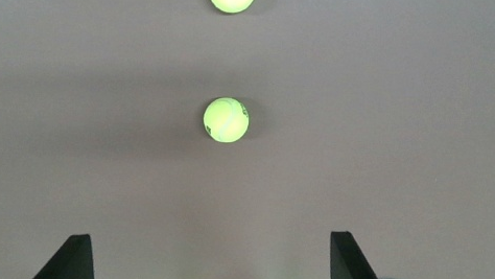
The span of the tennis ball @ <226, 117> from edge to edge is 6.5 cm.
